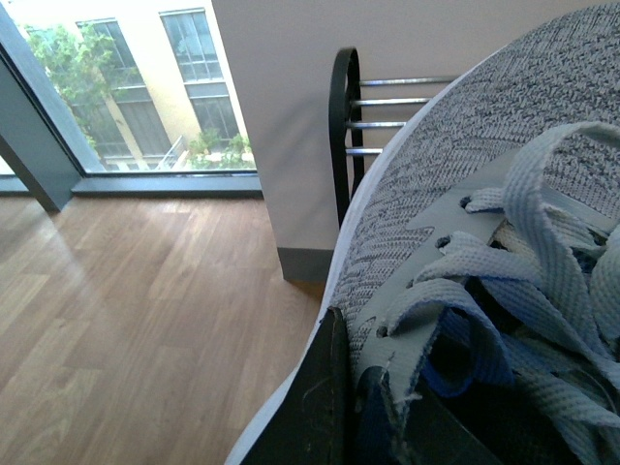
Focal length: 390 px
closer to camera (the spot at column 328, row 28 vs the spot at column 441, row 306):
The spot at column 441, row 306
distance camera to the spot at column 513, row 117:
113 millimetres
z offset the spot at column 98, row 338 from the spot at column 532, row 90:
796 millimetres
